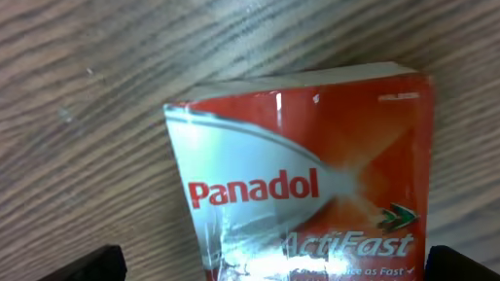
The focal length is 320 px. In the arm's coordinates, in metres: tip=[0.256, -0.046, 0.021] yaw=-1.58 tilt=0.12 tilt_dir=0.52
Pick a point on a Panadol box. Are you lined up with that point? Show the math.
Panadol box: at (303, 188)
Spot straight below the gripper: (270, 257)
Offset right in the image ≈ 0.010 m
Offset up in the image ≈ 0.024 m
Image right, in the arm's axes = (cos(yaw), sin(yaw)) = (cos(-1.58), sin(-1.58)) = (-0.009, -1.000)
Image up, in the arm's axes = (-sin(yaw), cos(yaw)) = (1.000, -0.009)
Move = offset right * image right + offset up * image up = 0.010 * (-0.009, -1.000) + 0.024 * (1.000, -0.009) = (0.024, -0.010) m
Goal = tip + move = (0.256, -0.046) + (0.024, -0.010) = (0.280, -0.056) m
Distance to move = sqrt(0.024^2 + (-0.010)^2) = 0.026 m
Lined up (within 0.02 m)? 0.026 >= 0.02, so no
